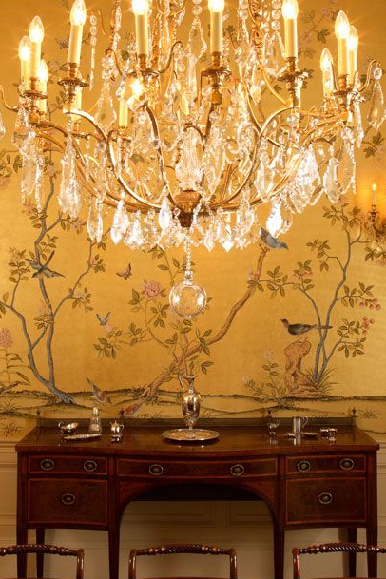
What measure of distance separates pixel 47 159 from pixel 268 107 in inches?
50.7

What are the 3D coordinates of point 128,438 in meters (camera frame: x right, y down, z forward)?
(-0.33, 0.76, 3.96)

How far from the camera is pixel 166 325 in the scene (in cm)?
428

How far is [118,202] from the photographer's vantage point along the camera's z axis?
7.38 feet

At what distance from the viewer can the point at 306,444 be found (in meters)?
3.82

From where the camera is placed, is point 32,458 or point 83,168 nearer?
point 83,168

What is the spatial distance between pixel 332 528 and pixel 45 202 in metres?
2.38

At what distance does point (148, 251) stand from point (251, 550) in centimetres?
173

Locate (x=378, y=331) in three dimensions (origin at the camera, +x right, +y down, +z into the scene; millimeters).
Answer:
(1033, 231, 4314)

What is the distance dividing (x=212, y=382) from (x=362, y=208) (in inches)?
50.7

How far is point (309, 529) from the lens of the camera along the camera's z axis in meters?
4.11

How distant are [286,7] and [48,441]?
2606 millimetres

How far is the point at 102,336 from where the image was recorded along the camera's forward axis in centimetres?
429

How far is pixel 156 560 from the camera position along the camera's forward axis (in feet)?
14.0

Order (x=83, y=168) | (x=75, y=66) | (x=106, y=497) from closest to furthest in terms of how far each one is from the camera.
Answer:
(x=75, y=66) → (x=83, y=168) → (x=106, y=497)

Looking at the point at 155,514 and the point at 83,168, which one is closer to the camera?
the point at 83,168

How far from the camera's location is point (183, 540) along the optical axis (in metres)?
4.29

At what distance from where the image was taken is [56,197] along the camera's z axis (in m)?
4.34

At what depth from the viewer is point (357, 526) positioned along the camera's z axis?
3817 mm

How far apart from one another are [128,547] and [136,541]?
0.18 feet

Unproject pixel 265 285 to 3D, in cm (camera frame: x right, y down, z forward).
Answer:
(41, -2, 430)

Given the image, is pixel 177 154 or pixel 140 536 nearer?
pixel 177 154

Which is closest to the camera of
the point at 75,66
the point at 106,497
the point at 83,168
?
the point at 75,66
